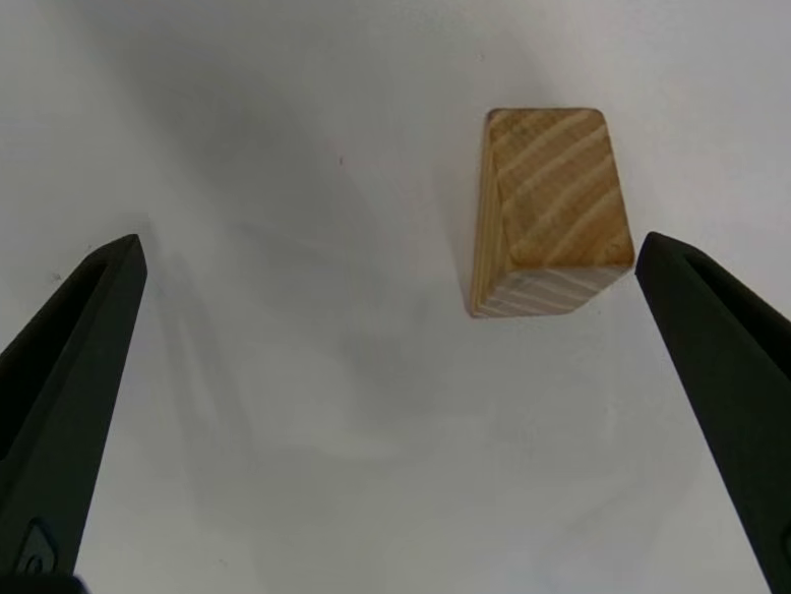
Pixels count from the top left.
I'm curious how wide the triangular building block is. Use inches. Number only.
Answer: 1.1
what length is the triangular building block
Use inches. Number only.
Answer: 1.8
